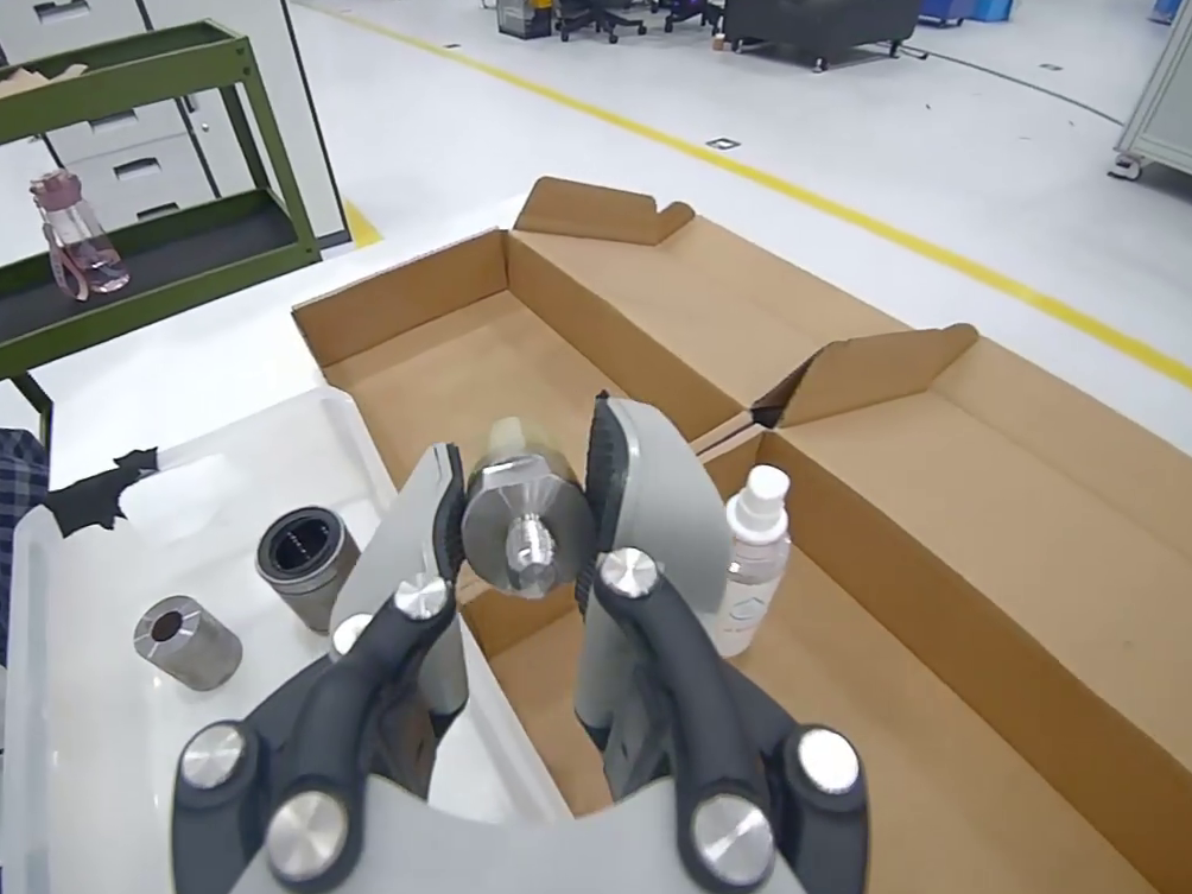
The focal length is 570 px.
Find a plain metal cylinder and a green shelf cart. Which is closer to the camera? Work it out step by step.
Plain metal cylinder: pixel (185, 642), depth ≈ 30.3 cm
Green shelf cart: pixel (179, 252), depth ≈ 109.2 cm
Compare the depths: 30.3 < 109.2
Answer: plain metal cylinder
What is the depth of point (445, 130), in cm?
267.5
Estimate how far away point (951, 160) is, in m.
2.197
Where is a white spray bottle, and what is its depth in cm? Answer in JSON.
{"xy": [750, 566], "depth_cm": 24.7}
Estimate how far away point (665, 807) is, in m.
0.061
